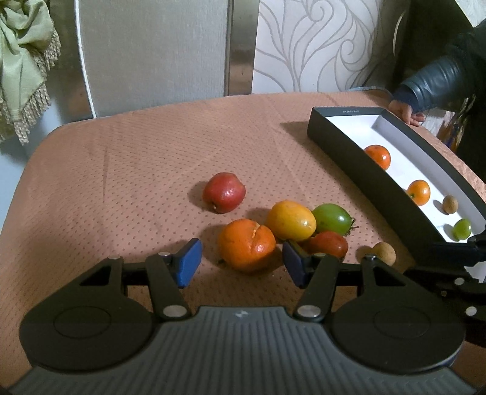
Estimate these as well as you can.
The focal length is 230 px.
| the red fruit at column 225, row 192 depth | 18.2 cm |
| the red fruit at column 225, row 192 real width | 3.2 cm |
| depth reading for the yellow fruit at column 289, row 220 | 16.6 cm |
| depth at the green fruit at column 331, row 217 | 17.3 cm |
